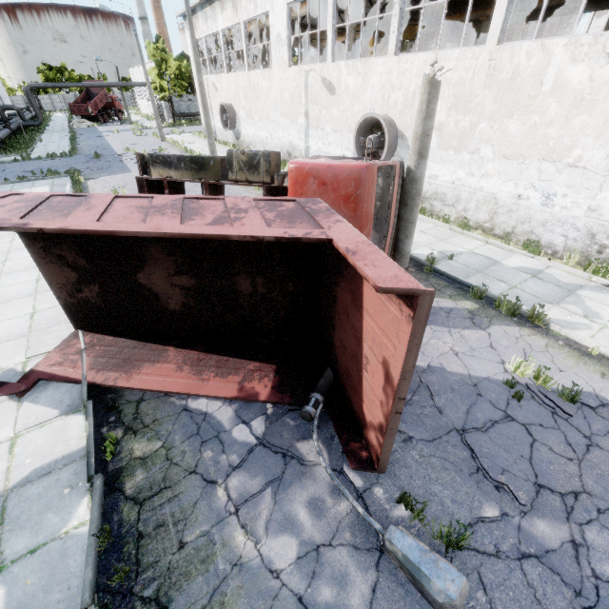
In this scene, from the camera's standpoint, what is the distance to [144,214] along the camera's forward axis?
13.8ft

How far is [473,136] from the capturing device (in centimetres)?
1039

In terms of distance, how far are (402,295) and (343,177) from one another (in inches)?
162

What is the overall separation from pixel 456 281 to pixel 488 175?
4684mm

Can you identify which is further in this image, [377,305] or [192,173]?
[192,173]

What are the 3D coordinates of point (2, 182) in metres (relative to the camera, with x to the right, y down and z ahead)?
(-18.11, -7.33, 18.25)

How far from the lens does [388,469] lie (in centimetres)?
437

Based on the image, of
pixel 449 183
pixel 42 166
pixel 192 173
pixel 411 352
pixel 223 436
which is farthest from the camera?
pixel 42 166

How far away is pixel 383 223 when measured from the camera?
7.28 metres

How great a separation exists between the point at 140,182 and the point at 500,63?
11676mm

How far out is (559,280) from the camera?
8469 mm

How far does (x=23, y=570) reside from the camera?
11.6ft

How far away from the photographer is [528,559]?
3549 mm

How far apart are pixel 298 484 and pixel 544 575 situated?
2.96 metres

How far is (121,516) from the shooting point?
3.98 metres

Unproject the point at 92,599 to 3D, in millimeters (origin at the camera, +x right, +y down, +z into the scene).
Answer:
(-2290, 3185, 3293)

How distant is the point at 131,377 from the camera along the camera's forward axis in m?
5.73

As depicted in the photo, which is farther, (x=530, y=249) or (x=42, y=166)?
(x=42, y=166)

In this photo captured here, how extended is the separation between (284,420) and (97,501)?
2.67 metres

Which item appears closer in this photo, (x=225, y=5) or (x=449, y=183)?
(x=449, y=183)

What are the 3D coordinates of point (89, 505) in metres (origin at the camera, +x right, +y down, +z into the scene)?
(-2.88, 2.70, 4.09)

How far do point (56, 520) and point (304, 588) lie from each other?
3289 mm

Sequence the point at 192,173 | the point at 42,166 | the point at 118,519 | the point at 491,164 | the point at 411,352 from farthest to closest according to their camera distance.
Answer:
the point at 42,166 → the point at 491,164 → the point at 192,173 → the point at 118,519 → the point at 411,352
